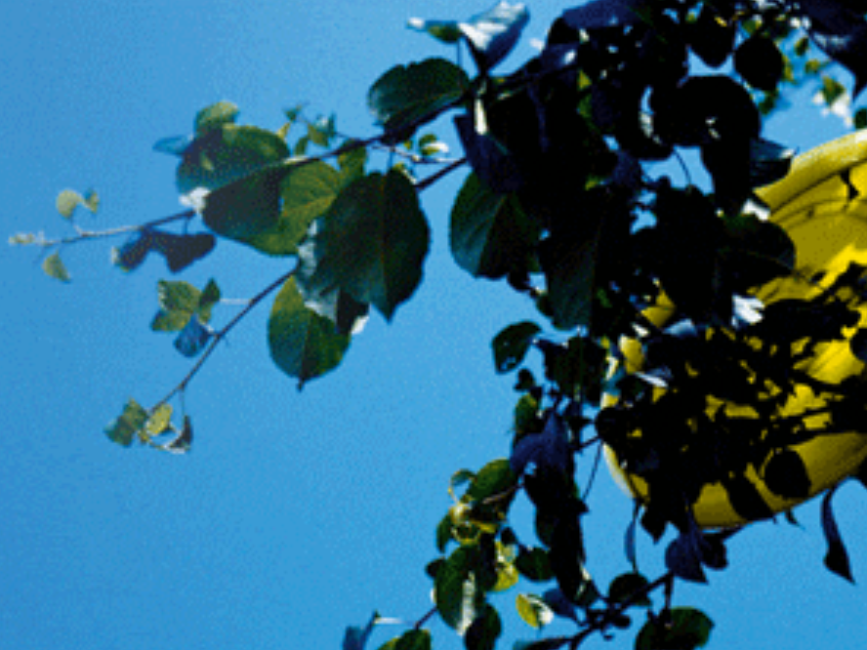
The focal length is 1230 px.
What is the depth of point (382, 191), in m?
0.62
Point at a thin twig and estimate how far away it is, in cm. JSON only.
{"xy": [224, 332], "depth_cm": 80.2}
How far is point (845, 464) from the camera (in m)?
0.86
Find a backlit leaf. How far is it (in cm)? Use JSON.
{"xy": [373, 241], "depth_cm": 62.1}
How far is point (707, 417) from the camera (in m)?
0.81
